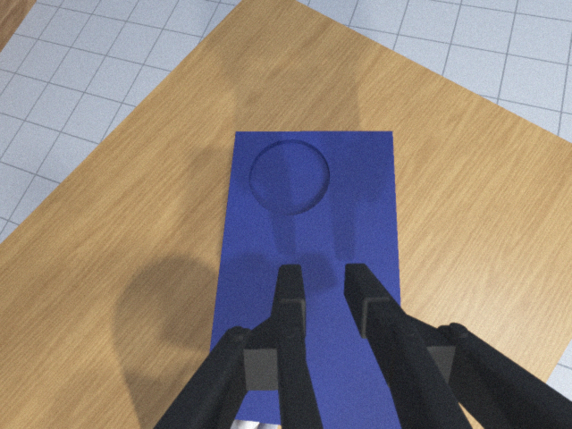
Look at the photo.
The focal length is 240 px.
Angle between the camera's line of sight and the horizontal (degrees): 76°
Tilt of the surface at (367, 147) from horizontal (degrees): 0°
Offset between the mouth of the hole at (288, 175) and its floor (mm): 5mm
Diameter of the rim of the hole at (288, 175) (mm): 51mm
